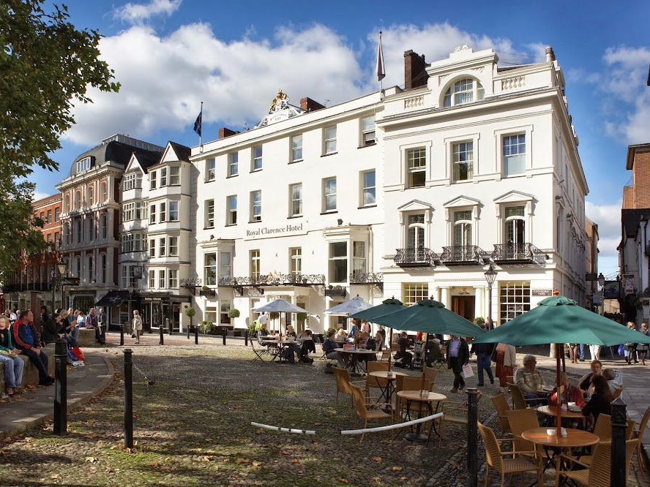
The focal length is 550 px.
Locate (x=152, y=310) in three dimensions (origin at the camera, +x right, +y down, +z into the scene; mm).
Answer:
(-13716, 5324, 44187)

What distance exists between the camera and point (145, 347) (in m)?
25.9

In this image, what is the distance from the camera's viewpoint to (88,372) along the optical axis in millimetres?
15177

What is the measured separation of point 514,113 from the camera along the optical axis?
26.3 metres

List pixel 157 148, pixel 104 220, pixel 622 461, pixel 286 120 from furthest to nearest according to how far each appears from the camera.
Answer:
pixel 157 148 > pixel 104 220 > pixel 286 120 > pixel 622 461

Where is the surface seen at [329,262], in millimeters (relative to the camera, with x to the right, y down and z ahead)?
(281, 1129, 32374)

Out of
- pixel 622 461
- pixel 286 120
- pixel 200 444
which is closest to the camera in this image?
pixel 622 461

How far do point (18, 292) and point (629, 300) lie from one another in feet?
201

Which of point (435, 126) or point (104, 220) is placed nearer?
point (435, 126)

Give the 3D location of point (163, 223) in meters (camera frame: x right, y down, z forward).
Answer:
(-12.26, -1.54, 42.18)

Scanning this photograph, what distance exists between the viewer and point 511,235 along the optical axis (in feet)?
86.6

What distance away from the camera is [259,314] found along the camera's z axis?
118 ft

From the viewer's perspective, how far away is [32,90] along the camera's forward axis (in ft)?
31.6

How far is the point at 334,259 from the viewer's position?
1270 inches

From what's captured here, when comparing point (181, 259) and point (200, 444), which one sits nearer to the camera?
point (200, 444)

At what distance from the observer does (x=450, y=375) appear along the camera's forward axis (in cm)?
1811

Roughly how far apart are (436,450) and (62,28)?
10.1 meters

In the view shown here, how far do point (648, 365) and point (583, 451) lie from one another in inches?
706

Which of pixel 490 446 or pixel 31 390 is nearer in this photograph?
pixel 490 446

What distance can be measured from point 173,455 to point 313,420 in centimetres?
324

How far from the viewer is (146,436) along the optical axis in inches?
336

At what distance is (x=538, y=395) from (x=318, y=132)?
1037 inches

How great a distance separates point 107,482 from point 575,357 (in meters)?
20.0
